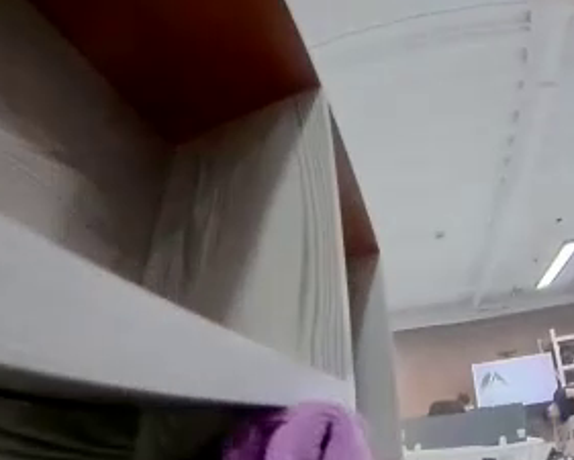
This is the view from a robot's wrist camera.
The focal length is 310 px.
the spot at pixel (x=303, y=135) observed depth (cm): 19.6
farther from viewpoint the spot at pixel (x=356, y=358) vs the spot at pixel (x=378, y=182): spot at pixel (x=378, y=182)
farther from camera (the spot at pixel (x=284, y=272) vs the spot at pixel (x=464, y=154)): spot at pixel (x=464, y=154)
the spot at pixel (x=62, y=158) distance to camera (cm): 16.3
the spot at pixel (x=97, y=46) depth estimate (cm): 18.8
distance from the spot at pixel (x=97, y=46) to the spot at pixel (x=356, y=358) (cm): 39.2
